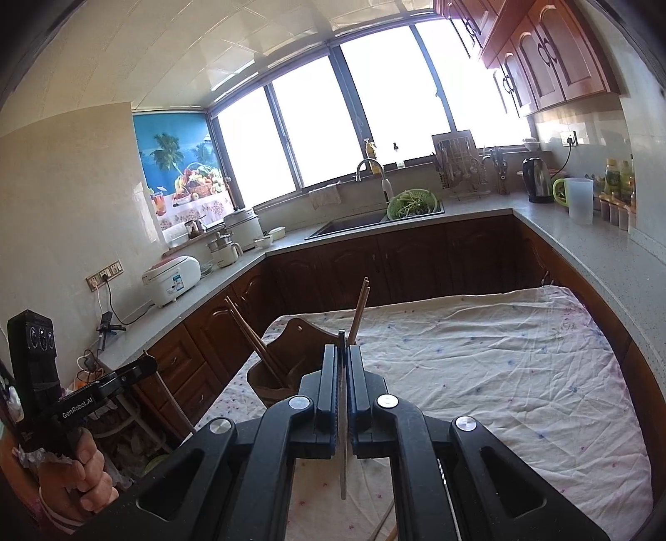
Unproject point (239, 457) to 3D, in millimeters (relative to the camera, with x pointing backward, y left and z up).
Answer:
(-61, 30, -52)

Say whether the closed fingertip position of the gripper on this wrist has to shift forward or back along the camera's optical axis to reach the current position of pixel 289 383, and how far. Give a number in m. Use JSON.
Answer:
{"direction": "forward", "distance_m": 0.171}

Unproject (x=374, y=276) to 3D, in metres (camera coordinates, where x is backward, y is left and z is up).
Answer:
(-1.382, -0.197, 0.052)

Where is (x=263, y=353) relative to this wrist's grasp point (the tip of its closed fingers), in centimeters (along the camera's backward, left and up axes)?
(-22.7, 11.1, -6.4)

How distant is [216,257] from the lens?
150.8 cm

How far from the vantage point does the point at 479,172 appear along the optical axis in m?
1.23

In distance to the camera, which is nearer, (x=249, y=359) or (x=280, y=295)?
(x=249, y=359)

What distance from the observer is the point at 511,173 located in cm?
118.0

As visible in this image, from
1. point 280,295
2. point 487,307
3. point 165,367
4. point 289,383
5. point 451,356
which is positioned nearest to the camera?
point 289,383

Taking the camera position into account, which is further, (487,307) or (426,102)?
(426,102)

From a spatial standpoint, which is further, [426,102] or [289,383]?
[426,102]

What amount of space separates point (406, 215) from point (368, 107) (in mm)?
985

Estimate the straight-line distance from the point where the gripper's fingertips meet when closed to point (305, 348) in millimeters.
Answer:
228

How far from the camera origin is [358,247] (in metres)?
1.33

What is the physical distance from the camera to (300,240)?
1513 mm

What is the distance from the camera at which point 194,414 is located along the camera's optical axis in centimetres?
93.3

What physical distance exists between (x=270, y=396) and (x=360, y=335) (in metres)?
0.28

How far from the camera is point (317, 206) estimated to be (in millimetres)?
1864

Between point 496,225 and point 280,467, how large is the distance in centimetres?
128.0

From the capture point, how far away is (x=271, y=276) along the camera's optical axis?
1591 mm

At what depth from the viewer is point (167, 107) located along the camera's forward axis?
1.43 metres

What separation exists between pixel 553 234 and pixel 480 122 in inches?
50.72

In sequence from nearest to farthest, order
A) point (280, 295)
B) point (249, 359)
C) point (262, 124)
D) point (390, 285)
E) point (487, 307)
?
point (487, 307)
point (249, 359)
point (390, 285)
point (280, 295)
point (262, 124)

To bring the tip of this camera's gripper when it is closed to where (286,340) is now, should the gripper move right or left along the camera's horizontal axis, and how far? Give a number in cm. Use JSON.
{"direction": "left", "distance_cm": 7.4}

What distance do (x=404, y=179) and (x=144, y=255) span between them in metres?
1.77

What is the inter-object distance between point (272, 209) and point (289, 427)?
84.85 inches

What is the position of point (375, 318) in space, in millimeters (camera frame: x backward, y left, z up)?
(-592, -87, -77)
